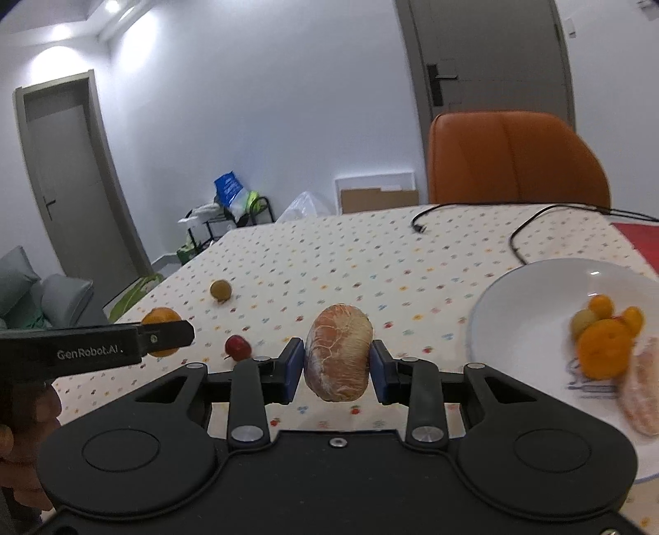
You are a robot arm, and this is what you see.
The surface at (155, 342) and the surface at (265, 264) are 0.283 m apart.
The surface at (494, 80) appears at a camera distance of 1.195 m.
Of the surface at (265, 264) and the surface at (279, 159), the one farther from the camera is the surface at (279, 159).
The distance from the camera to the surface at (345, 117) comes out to 1.553 m.
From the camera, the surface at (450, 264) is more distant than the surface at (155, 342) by 0.179 m.
